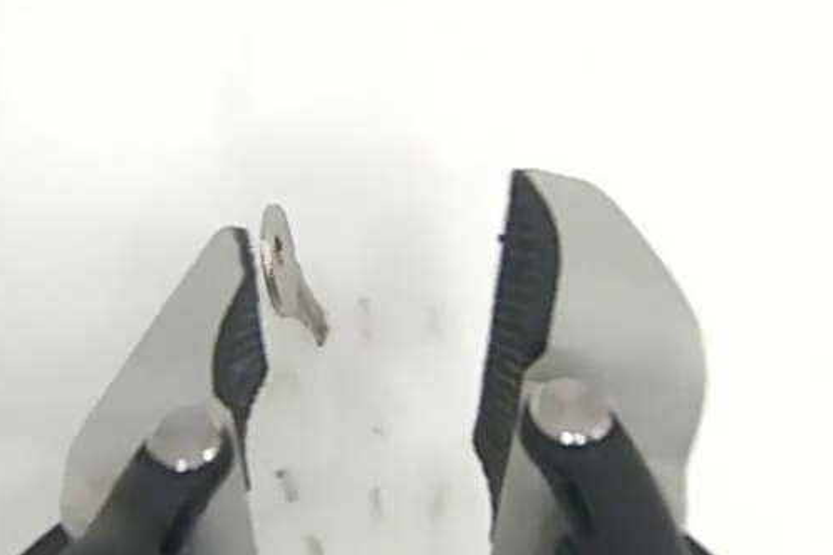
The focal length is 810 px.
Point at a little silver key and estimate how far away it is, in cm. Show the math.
Position in the image: (289, 280)
Edges: (261, 218), (306, 333)
Apparent size = √((306 - 261)² + (333 - 218)²) = 123 px
True size ≈ 2.3 cm
Depth = focal length × true size / apparent size = 810 × 2.3 / 123 = 15.1 cm
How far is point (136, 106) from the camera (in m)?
0.148
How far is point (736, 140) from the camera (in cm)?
17.3
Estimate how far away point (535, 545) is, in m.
0.079
